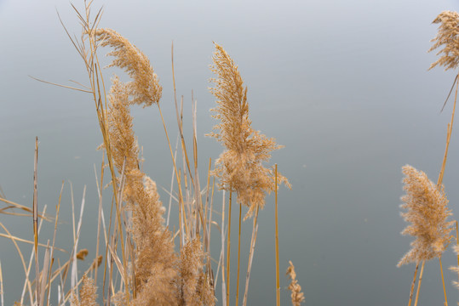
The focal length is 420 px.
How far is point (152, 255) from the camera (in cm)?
73.8
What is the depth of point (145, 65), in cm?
94.4
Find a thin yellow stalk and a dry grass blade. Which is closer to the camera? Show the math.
Thin yellow stalk: at (172, 155), depth ~ 93.1 cm
Dry grass blade: at (61, 85), depth ~ 78.7 cm
Compare the depths: 78.7 < 93.1
Answer: dry grass blade
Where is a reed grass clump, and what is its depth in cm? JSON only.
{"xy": [240, 138], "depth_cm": 80.6}
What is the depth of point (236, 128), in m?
0.798
